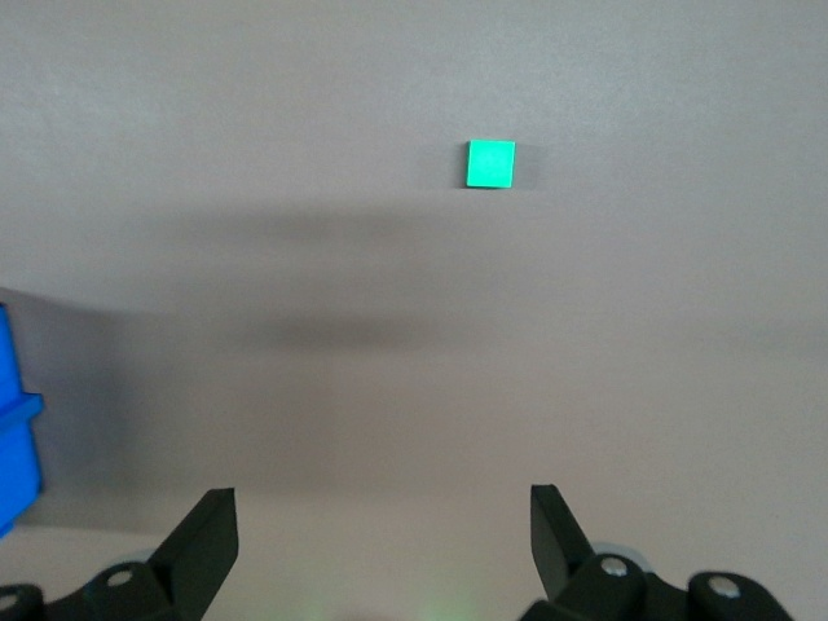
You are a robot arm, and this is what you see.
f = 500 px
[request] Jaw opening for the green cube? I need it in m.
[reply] The physical width of the green cube comes out to 0.035 m.
